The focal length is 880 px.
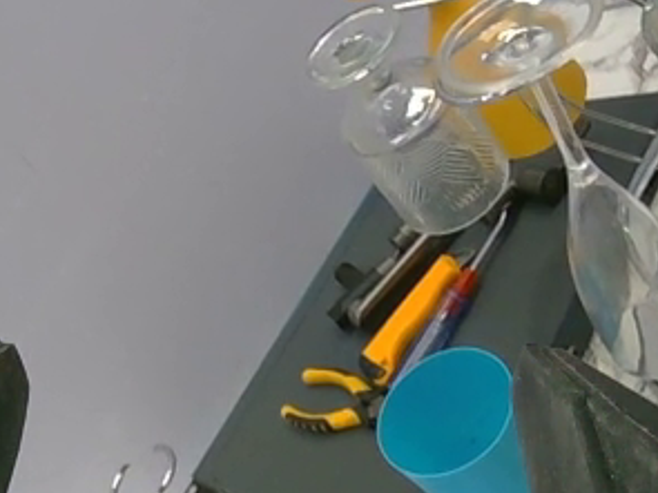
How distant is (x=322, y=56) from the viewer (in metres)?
0.441

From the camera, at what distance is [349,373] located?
2.366 ft

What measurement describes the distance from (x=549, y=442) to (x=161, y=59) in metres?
0.696

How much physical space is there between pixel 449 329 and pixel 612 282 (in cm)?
27.3

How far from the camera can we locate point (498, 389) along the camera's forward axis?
1.642 ft

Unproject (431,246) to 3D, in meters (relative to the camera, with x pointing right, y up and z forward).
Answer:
(0.088, 0.000, 0.762)

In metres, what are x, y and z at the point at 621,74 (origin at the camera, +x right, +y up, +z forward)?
(0.285, 0.167, 0.861)

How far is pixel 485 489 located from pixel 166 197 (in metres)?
0.432

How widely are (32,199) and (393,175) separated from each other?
0.368 meters

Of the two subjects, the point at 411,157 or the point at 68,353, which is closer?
the point at 411,157

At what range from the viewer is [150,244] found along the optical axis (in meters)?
0.778

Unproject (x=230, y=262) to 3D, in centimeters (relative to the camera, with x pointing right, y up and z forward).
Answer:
(-9.4, -1.5, 83.6)

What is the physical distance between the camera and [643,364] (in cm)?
45.4

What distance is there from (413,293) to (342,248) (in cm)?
15.4

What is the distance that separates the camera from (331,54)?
0.439m

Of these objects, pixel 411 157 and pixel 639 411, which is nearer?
pixel 639 411

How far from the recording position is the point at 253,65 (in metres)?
0.845

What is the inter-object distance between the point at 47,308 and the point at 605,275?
469mm

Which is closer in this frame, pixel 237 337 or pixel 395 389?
pixel 395 389

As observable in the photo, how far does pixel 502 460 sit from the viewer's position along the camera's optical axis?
0.458 meters

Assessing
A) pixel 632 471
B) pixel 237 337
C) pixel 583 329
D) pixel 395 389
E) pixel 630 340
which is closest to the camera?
pixel 632 471

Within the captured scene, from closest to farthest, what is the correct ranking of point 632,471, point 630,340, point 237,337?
point 632,471, point 630,340, point 237,337

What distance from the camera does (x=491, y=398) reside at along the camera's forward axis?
0.509 metres
